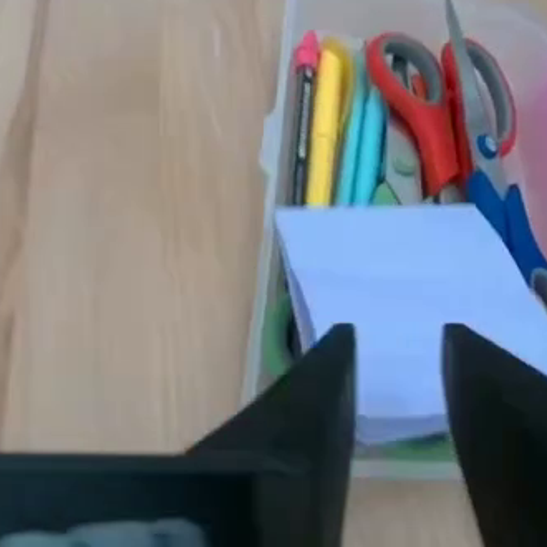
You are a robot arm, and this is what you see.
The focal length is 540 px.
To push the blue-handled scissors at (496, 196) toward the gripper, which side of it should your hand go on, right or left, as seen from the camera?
right

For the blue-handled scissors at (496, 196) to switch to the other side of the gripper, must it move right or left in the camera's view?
left

